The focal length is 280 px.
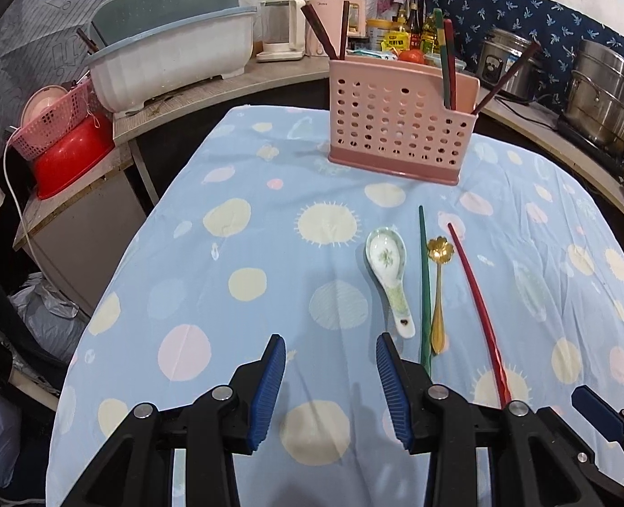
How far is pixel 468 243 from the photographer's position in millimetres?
264

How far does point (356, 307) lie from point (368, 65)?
0.260m

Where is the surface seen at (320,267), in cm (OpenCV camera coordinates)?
(0.7, 1.2, 24.9)

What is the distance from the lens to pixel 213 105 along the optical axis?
48.3cm

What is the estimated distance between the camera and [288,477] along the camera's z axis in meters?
0.133

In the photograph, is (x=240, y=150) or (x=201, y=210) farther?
(x=240, y=150)

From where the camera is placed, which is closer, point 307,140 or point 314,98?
point 307,140

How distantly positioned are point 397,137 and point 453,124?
74 millimetres

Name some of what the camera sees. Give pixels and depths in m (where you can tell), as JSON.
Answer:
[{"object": "white tub", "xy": [172, 66], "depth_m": 0.442}, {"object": "red basin", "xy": [69, 156]}, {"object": "kettle", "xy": [282, 30]}, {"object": "red chopstick", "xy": [481, 308], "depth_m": 0.209}, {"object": "gold flower spoon", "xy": [438, 291], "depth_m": 0.227}, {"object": "white ceramic spoon", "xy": [390, 273], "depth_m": 0.239}]

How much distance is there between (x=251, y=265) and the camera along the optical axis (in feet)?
0.822

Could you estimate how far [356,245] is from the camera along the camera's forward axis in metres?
0.266

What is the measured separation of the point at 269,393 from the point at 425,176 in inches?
13.40

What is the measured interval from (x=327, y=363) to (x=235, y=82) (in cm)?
60.3

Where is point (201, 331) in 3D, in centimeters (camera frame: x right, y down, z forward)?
(-8.9, 6.1, 20.4)

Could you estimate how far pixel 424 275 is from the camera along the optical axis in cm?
23.9

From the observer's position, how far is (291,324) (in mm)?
212

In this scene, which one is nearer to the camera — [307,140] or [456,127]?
[456,127]

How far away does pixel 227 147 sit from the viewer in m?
0.396
